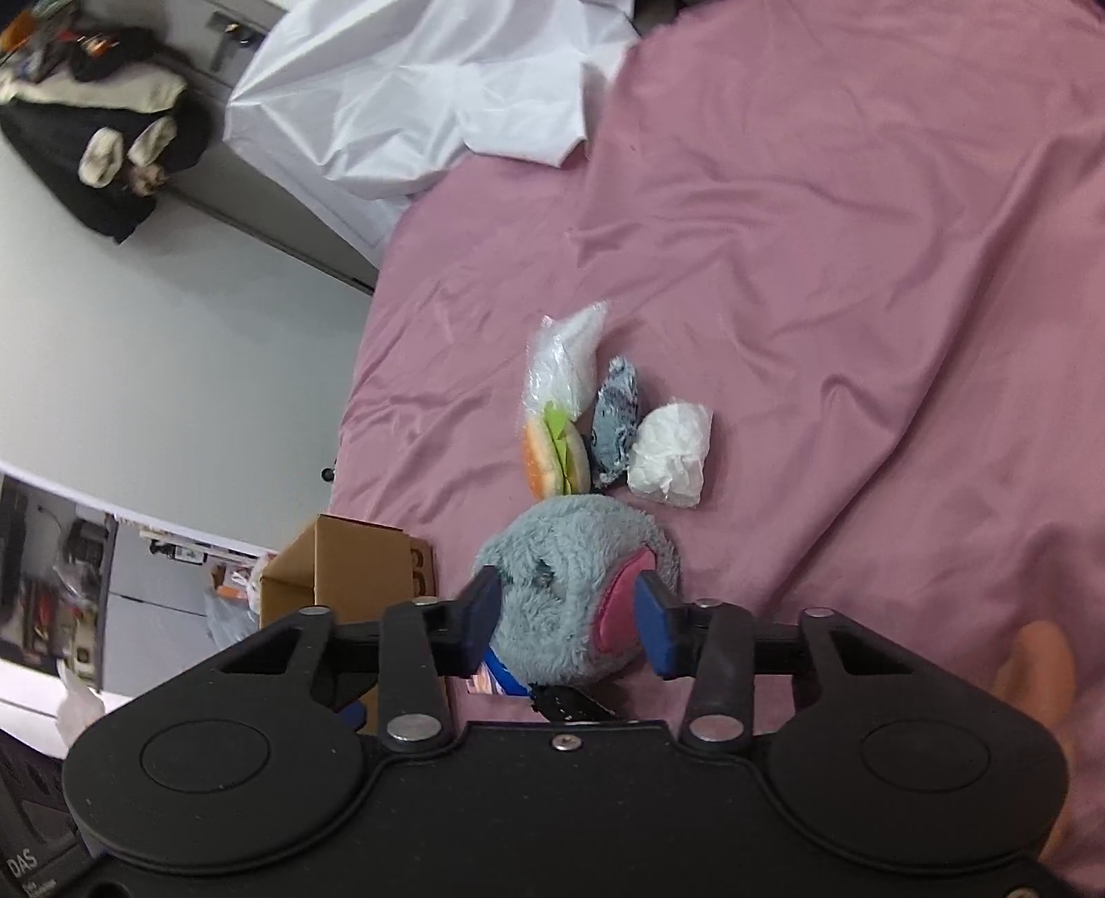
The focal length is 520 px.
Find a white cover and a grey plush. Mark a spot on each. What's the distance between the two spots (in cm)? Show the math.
White cover: pixel (358, 101), depth ≈ 58.9 cm
Grey plush: pixel (558, 556), depth ≈ 20.9 cm
Difference across the image ≈ 64.7 cm
Depth difference = 58.9 - 20.9 = 38.0 cm
Total distance = sqrt(difference across the image^2 + depth difference^2) = sqrt(64.7^2 + 38.0^2) = 75.0 cm
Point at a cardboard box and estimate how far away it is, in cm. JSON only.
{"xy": [354, 568], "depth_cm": 32.0}
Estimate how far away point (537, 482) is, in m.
0.267
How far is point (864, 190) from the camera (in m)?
0.205
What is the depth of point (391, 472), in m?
0.435
